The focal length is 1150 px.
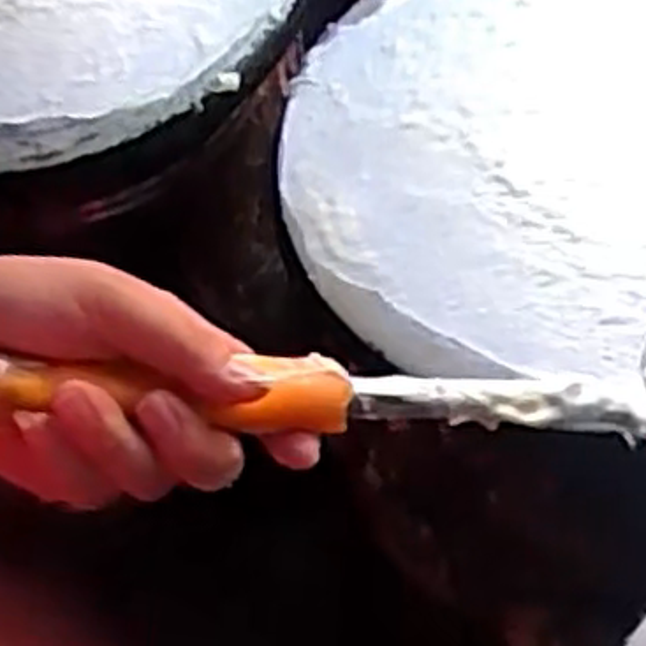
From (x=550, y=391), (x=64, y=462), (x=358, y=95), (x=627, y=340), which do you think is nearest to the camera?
(x=64, y=462)

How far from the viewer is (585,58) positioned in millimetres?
705

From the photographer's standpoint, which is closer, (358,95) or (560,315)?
(560,315)

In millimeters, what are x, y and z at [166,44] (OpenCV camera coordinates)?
(-105, -187, 767)

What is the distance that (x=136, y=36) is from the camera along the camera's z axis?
780 millimetres

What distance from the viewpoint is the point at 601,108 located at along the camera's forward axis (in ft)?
2.241

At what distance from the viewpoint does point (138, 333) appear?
0.362m

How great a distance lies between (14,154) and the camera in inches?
29.14

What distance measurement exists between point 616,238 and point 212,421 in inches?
13.18

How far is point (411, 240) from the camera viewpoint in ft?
2.147

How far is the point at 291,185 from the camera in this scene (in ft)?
2.259

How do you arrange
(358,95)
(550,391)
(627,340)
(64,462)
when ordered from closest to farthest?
(64,462)
(550,391)
(627,340)
(358,95)

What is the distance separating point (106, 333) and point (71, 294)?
0.054 ft

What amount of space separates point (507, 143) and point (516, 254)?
7.5cm

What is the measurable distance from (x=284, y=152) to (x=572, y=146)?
17.2 centimetres

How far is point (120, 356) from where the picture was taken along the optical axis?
0.366 meters

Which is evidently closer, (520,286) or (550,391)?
(550,391)

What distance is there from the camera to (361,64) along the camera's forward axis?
0.720 metres

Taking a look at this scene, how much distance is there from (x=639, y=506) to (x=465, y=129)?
240 mm

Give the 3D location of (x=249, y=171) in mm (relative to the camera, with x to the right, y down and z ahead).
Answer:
(-58, -119, 902)

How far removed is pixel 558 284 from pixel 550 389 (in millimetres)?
193

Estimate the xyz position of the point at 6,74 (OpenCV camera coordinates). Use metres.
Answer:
(-0.218, -0.171, 0.786)

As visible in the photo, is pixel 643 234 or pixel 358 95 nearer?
pixel 643 234
